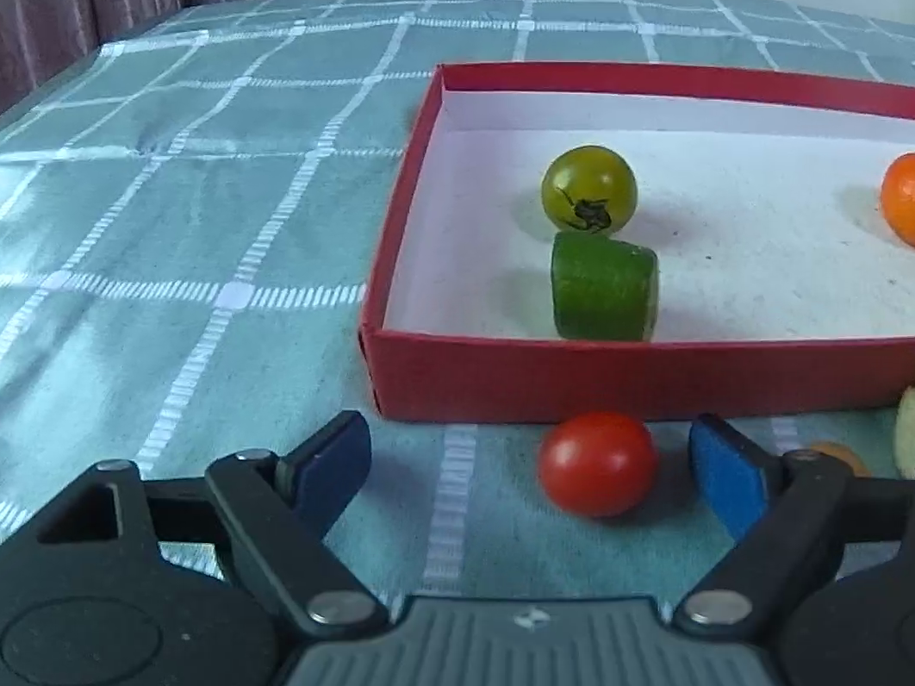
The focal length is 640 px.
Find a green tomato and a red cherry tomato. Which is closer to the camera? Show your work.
Green tomato: pixel (589, 182), depth ≈ 22.3 cm
Red cherry tomato: pixel (599, 462), depth ≈ 14.0 cm
Comparison: 14.0 < 22.3
Closer: red cherry tomato
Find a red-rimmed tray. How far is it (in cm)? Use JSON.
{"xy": [795, 302], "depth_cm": 21.2}
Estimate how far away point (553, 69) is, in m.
0.303
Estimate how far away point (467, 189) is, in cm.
26.9
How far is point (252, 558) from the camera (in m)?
0.068
